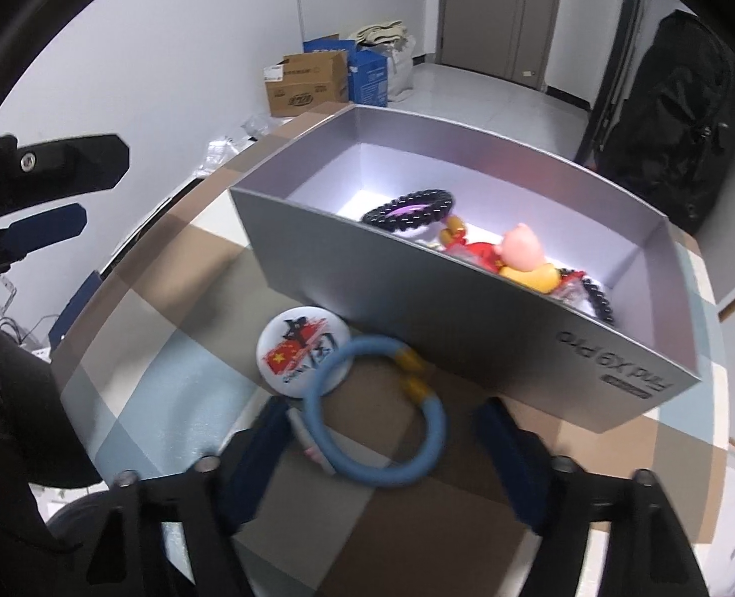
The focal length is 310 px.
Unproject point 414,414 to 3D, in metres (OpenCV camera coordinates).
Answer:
(0.018, 0.046, 0.115)

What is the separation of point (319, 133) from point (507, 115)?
158.4 cm

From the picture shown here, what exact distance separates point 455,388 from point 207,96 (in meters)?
1.100

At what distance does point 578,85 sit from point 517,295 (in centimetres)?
249.3

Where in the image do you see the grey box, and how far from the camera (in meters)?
[429, 291], 0.092 meters

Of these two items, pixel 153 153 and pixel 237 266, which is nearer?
pixel 237 266

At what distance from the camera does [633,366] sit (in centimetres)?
6.5

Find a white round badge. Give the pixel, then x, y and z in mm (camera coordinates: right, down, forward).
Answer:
[293,348], at (-32, 21, 127)

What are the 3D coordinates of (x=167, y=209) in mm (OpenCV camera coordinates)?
(-647, -297, 816)

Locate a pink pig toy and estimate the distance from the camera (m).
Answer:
(523,251), 0.122 m

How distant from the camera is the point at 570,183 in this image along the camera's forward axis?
122mm

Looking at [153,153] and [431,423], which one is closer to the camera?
[431,423]

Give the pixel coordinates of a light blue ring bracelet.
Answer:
(437, 424)

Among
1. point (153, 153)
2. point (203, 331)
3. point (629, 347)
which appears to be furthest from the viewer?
point (153, 153)

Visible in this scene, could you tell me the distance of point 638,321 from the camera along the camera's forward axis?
0.102 meters

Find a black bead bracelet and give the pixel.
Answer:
(408,206)

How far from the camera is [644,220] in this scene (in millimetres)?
106

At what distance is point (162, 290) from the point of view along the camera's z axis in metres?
0.159

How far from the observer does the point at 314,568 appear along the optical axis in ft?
0.262

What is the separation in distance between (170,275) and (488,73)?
2530 mm

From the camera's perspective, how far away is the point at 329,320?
0.443 feet

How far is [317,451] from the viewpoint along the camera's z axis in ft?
0.338
